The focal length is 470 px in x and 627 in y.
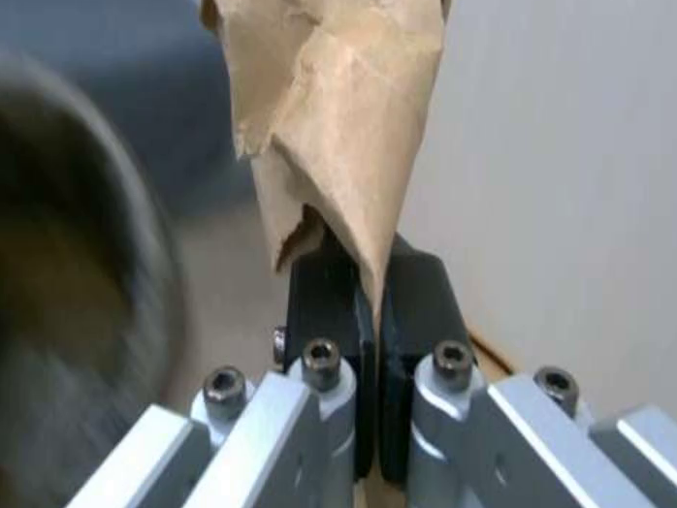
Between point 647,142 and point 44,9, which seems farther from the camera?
point 44,9

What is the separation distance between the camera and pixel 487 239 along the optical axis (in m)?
0.776

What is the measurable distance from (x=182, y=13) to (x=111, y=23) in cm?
14.2

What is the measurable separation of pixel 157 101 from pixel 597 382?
0.764 metres

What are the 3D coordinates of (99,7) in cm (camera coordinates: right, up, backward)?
(-44.7, 34.6, -87.3)

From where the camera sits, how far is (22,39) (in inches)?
28.49

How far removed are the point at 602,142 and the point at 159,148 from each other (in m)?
0.683

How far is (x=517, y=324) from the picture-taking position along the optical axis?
77.4cm

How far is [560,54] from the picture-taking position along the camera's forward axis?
63.8 centimetres

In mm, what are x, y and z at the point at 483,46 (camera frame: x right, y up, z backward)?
(212, 229, -703)

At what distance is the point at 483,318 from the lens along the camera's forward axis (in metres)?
0.816

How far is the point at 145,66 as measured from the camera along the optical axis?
0.767 metres

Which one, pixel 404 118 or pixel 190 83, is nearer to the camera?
pixel 404 118

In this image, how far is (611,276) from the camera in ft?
2.165

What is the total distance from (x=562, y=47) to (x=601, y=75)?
5.7 centimetres

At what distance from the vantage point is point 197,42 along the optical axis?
0.844 m

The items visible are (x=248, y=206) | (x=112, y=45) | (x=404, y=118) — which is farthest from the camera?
(x=248, y=206)
